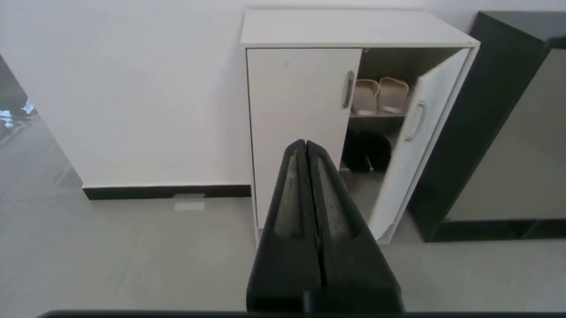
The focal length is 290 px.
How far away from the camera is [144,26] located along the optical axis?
2.416 ft

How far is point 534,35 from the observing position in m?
0.608

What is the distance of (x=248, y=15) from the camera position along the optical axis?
2.273 feet

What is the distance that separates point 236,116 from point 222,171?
0.256m

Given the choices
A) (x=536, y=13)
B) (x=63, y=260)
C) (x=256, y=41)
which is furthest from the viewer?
(x=63, y=260)

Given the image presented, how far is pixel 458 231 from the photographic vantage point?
98.5 centimetres

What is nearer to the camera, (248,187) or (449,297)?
(449,297)

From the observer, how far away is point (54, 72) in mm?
799

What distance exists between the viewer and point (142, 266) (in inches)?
36.90

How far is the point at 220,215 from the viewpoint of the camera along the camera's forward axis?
1.092 metres

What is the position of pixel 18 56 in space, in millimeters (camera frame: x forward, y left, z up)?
(766, 702, 283)

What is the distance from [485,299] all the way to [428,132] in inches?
23.20

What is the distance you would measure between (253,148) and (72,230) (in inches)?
31.77

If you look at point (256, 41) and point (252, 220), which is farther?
point (252, 220)

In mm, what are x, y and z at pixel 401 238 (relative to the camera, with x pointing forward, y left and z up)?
(1039, -434, -277)

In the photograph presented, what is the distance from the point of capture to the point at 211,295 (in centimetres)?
87.6

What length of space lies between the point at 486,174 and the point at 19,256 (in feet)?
4.863

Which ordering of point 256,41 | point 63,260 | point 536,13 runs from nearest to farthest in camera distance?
point 256,41
point 536,13
point 63,260

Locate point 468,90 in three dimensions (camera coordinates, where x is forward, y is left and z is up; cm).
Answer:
(79.7, -52.0, 20.0)

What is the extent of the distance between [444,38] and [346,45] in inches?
8.30

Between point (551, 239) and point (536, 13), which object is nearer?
point (536, 13)

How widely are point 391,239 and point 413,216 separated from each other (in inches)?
5.91

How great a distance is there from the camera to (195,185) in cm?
111.9
